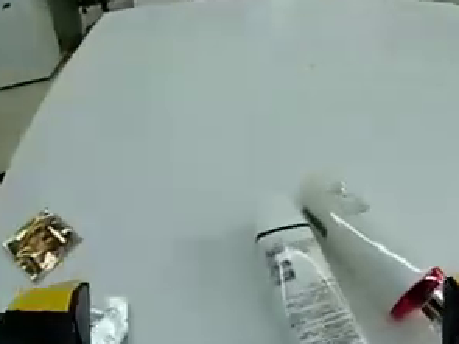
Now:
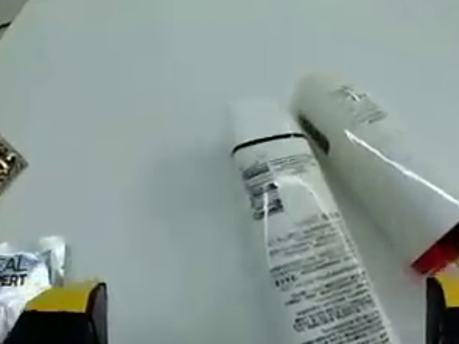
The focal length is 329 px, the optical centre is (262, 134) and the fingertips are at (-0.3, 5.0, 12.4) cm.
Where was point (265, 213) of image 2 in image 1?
[281, 281]
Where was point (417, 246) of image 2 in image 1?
[390, 300]
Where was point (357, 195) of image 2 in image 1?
[346, 265]
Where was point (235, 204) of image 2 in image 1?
[258, 278]
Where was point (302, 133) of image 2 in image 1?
[307, 222]
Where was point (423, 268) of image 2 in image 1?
[397, 314]
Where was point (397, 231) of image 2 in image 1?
[375, 290]
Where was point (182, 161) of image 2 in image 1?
[215, 243]
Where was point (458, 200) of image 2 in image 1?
[416, 268]
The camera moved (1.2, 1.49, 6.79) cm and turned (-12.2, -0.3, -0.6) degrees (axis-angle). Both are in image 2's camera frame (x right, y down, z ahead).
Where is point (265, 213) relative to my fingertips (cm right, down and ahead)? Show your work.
Match in image 1: (281, 281)
Lens distortion: too large to triangulate
Depth by eye ≈ 14.6 cm
Right of the camera = (x - centre x) × depth / focal length = (265 - 262) × 14.6 / 329 = 0.1 cm
Down from the camera = (y - centre y) × depth / focal length = (213 - 134) × 14.6 / 329 = 3.5 cm
Offset = (right, down, depth) - fingertips = (0.1, 3.5, 14.6) - (-0.3, 5.0, 12.4) = (0.4, -1.5, 2.2) cm
Between the fingers? no
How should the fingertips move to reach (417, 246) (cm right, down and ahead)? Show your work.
Match in image 1: (390, 300)
Lens distortion: too large to triangulate
Depth by eye ≈ 13.4 cm
Right of the camera ≈ 7.2 cm
Down from the camera ≈ 5.2 cm
Offset = (right, down, depth) - fingertips = (7.2, 5.2, 13.4) - (-0.3, 5.0, 12.4) = (7.5, 0.2, 1.0) cm
Between the fingers? no
